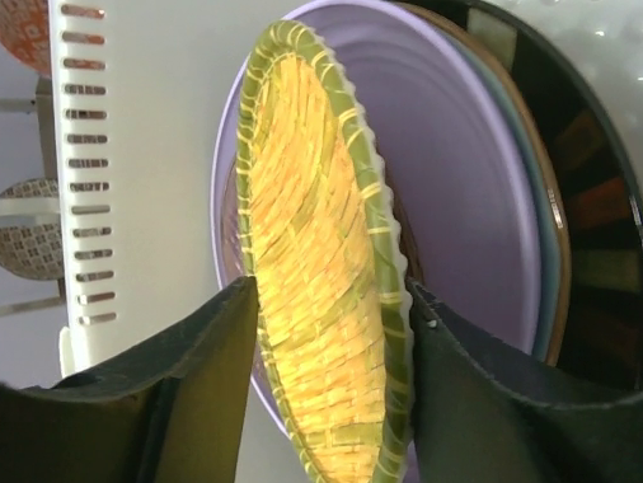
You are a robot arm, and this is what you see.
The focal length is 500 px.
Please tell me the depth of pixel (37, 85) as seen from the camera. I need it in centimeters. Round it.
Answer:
about 65 cm
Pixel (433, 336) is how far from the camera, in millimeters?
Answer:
about 101 mm
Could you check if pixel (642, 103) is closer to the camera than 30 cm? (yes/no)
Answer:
yes
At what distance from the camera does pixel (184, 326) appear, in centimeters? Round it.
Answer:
about 10 cm
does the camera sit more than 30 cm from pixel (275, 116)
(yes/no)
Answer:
no
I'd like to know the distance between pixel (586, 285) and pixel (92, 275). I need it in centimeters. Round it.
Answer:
about 23 cm
